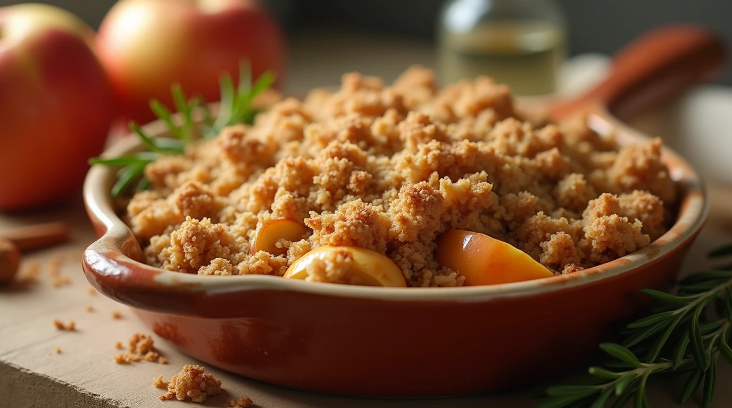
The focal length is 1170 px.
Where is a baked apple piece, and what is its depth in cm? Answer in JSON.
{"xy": [356, 267], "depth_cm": 39.5}
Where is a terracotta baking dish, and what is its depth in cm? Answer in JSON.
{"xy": [412, 316], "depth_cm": 38.0}
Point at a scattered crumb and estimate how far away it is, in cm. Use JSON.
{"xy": [192, 384], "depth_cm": 41.6}
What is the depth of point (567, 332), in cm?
40.4
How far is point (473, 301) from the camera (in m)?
0.378
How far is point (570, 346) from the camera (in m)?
0.410
